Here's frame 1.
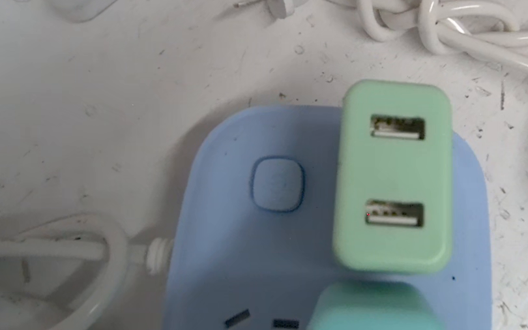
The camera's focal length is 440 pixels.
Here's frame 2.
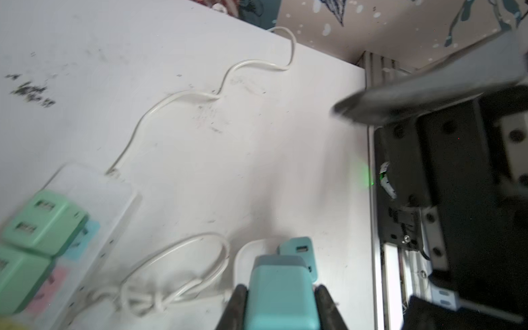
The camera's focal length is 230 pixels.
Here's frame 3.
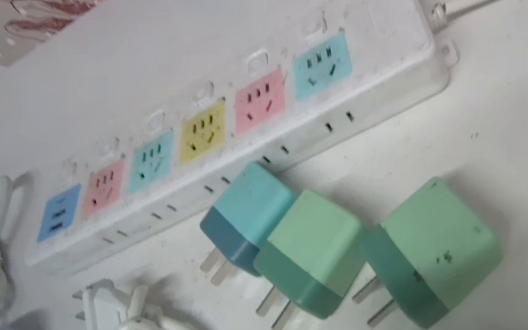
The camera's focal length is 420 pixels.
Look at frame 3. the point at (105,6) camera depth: 0.58 m.
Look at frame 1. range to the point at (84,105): 0.19 m.
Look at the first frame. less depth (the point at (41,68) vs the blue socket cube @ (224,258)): The blue socket cube @ (224,258).
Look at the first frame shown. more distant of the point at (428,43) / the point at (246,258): The point at (428,43).
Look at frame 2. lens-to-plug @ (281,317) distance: 0.07 m.
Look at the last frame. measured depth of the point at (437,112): 0.21 m.
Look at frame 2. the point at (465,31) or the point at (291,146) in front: The point at (291,146).
